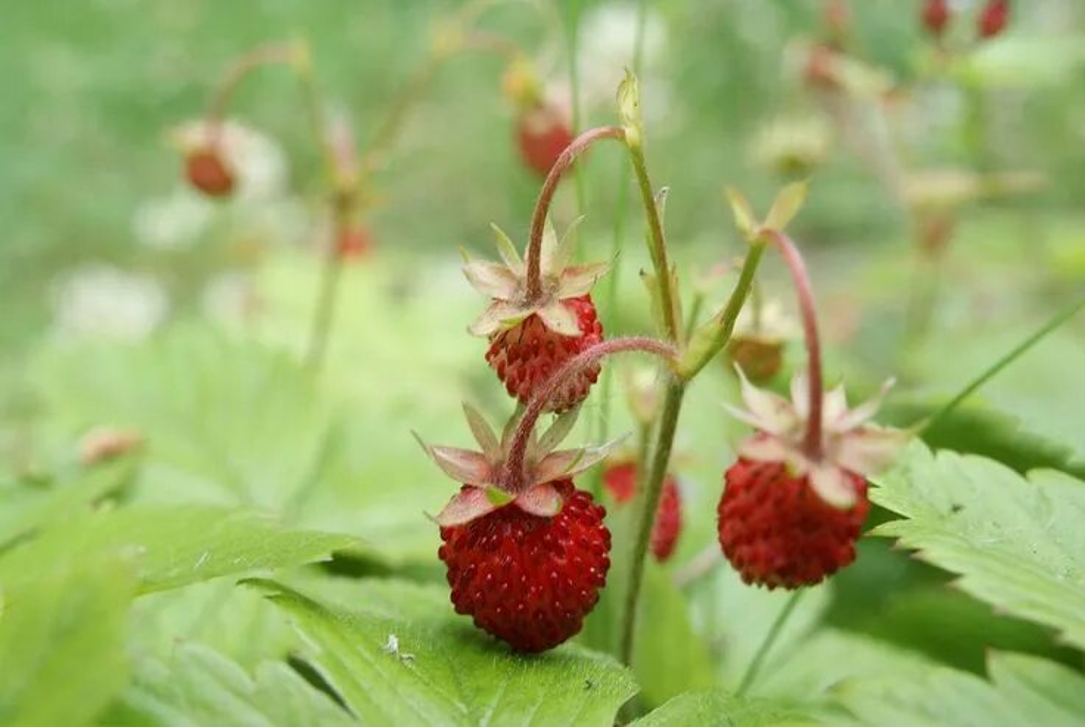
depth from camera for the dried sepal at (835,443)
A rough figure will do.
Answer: 14 centimeters
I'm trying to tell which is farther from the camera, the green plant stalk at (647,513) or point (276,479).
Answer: point (276,479)
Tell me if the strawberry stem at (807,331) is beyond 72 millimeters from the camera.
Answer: yes
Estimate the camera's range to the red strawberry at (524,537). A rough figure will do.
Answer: 14 centimeters
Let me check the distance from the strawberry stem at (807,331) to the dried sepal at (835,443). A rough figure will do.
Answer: 1 centimeter
